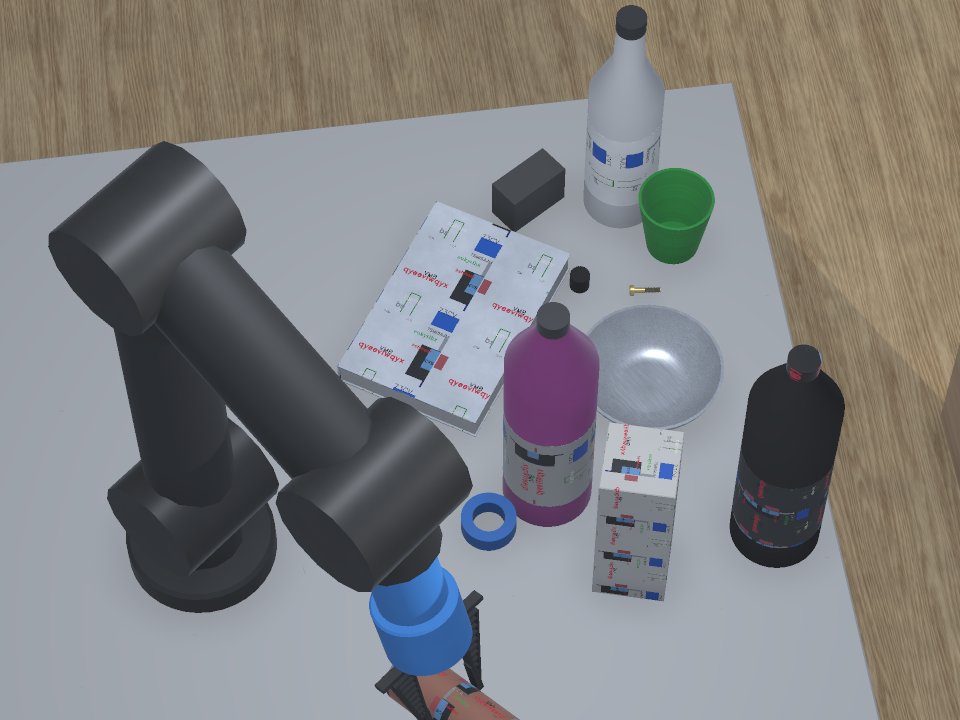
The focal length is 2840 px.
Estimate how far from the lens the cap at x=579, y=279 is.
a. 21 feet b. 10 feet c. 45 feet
b
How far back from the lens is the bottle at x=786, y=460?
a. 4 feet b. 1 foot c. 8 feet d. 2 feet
c
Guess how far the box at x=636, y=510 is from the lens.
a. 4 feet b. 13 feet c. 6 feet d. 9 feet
d
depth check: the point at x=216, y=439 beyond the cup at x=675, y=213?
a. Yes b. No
b
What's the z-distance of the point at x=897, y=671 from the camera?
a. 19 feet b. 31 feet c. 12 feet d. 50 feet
c
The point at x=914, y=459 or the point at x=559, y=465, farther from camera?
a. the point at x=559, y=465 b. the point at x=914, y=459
b
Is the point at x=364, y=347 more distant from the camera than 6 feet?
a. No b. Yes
b
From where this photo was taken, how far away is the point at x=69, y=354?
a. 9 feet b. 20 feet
a
